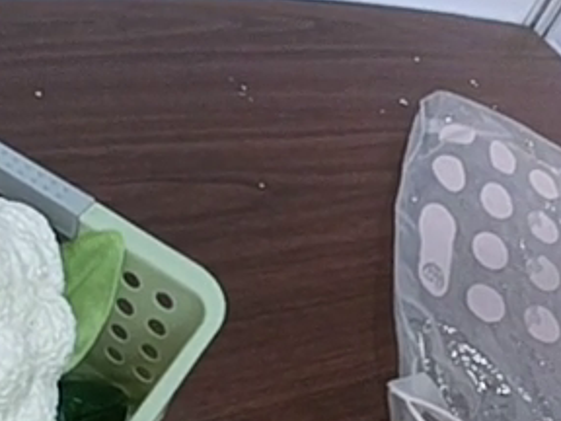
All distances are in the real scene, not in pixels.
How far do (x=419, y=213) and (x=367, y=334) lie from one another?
0.312ft

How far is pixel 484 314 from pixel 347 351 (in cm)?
9.3

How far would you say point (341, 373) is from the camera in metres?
0.316

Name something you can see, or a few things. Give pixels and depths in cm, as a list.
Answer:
- pale green basket (156, 285): 22.6 cm

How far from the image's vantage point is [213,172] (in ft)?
1.279

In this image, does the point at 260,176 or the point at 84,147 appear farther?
the point at 260,176

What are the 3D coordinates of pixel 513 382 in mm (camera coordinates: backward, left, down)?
(-339, -130, 93)

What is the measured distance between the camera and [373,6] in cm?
64.0

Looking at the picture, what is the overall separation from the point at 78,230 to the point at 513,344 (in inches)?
9.95

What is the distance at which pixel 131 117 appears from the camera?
40.5 cm

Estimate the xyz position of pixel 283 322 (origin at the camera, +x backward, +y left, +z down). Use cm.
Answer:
(-32.7, -0.1, 5.6)

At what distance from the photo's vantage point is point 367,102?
501 mm

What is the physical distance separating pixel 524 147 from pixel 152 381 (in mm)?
331

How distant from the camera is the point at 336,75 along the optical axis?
20.30 inches

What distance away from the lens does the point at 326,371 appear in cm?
31.4

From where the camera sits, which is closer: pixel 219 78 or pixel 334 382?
pixel 334 382

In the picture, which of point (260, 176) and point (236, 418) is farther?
point (260, 176)

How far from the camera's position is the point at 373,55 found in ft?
1.850
